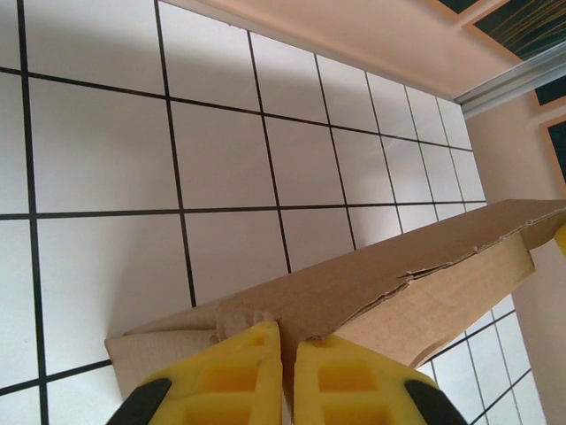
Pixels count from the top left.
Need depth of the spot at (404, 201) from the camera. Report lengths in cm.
roughly 48.4 centimetres
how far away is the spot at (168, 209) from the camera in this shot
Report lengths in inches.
roughly 10.9 inches
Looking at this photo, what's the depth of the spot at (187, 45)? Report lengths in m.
roughly 0.325 metres
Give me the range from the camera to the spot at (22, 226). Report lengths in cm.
roughly 21.7 centimetres
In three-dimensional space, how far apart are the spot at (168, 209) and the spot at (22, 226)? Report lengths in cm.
roughly 9.5 centimetres
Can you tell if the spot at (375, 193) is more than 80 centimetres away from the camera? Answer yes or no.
no
